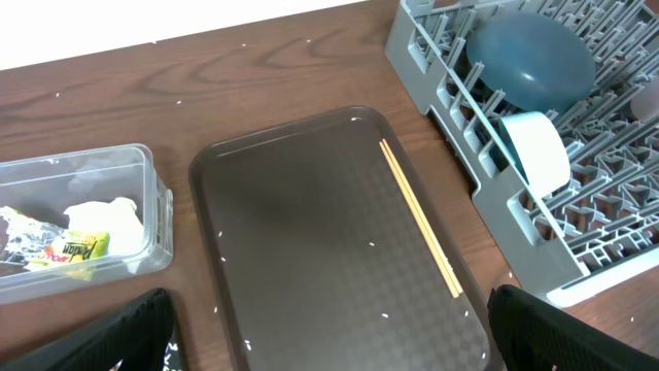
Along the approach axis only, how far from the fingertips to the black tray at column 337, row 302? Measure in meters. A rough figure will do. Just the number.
0.23

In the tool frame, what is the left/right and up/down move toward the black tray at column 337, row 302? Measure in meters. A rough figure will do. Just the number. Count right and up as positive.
(0.01, -0.23)

